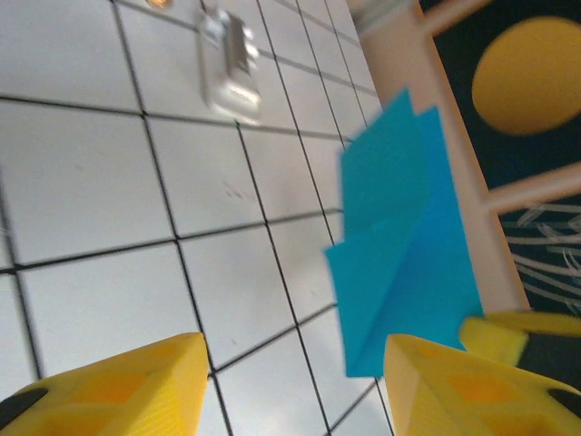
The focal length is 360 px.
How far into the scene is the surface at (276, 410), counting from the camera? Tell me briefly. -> The depth of the surface at (276, 410) is 11.4 in.
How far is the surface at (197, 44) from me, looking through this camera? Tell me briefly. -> The camera is separated from the surface at (197, 44) by 13.4 in.
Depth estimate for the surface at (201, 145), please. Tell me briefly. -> Seen from the camera, the surface at (201, 145) lies at a depth of 12.3 in.
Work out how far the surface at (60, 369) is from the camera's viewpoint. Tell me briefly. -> The estimated depth of the surface at (60, 369) from the camera is 7.5 in.
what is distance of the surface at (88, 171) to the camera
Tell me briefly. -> The depth of the surface at (88, 171) is 9.2 in.
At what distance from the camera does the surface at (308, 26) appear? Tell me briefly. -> The z-distance from the camera to the surface at (308, 26) is 21.0 in.
